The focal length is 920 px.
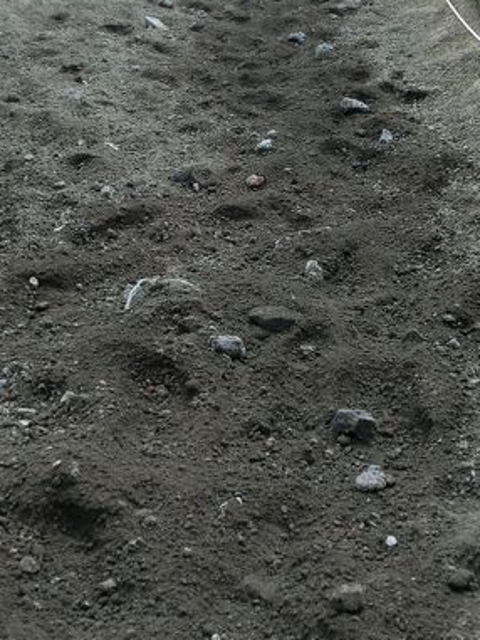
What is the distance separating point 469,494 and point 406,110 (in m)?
4.38

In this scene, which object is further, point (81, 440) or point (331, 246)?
point (331, 246)

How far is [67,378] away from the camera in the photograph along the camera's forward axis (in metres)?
4.33

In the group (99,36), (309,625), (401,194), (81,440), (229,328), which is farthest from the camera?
(99,36)

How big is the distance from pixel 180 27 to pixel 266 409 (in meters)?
6.59

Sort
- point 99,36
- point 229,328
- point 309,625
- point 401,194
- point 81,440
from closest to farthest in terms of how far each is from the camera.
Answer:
1. point 309,625
2. point 81,440
3. point 229,328
4. point 401,194
5. point 99,36

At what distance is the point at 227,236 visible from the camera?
5609 millimetres

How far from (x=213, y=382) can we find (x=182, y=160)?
2.75m

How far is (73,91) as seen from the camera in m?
7.66

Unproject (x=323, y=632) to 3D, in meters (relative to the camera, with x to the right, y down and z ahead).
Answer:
(0.27, 1.04, 3.26)

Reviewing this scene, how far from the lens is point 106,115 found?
7.29 metres

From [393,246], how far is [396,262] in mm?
186

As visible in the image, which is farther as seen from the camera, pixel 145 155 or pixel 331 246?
pixel 145 155

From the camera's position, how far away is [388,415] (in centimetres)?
425

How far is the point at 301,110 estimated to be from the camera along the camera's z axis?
7.51 m

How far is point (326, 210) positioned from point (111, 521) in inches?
117

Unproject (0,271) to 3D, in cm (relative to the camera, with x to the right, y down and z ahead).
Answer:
(-138, -28, 524)

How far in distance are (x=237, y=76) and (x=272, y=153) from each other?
193 centimetres

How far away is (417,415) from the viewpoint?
167 inches

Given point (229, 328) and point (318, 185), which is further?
point (318, 185)

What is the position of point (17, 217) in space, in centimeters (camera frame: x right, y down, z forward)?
(-143, -66, 580)

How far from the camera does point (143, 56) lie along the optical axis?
341 inches

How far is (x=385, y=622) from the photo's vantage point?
331 centimetres
